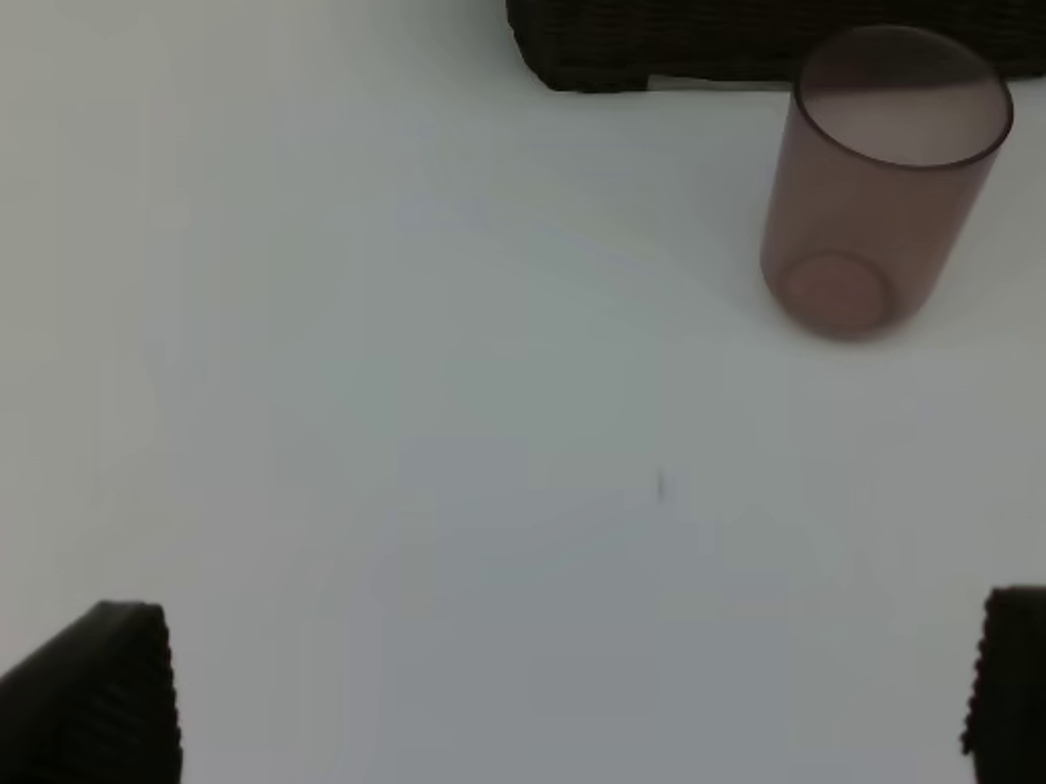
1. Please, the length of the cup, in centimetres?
~10.7 cm
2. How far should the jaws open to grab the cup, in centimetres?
~6.5 cm
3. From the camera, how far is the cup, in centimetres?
~37.0 cm
